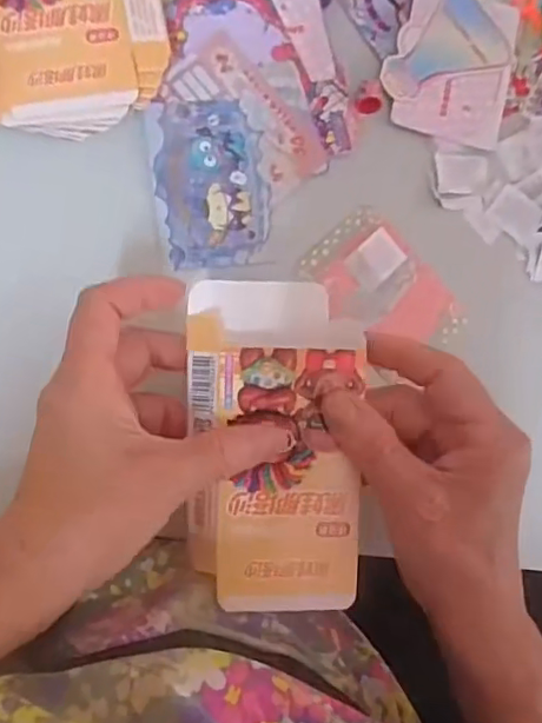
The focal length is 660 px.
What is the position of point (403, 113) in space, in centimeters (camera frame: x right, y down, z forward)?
(7.3, -13.6, 37.7)

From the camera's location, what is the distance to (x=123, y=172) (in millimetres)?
344

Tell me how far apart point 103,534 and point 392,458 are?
121 millimetres

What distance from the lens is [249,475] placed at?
0.951 feet

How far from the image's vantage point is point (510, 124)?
0.392 m

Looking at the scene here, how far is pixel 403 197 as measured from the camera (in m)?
0.375

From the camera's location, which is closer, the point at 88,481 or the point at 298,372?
the point at 88,481

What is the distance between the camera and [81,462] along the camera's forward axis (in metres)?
0.241

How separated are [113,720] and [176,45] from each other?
32.1 cm

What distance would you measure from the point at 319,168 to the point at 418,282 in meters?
0.082

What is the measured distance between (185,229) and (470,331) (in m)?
0.166

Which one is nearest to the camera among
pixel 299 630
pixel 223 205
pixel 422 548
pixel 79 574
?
pixel 79 574

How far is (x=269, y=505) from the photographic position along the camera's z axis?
29.1 centimetres

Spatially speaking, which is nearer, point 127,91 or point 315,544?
point 315,544

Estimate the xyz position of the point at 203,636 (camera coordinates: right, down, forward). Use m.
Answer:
(-0.028, 0.116, 0.268)

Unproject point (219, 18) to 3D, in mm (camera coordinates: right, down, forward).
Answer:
(-28, -181, 361)

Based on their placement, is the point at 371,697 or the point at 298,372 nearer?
the point at 298,372

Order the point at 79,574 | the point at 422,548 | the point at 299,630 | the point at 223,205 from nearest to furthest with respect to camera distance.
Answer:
the point at 79,574 < the point at 422,548 < the point at 299,630 < the point at 223,205

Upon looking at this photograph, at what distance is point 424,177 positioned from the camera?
0.379m

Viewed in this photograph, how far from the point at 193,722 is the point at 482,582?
0.125m

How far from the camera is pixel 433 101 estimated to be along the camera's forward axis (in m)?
0.381

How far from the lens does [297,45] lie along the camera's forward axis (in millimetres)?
369

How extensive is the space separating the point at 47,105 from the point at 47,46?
0.094ft
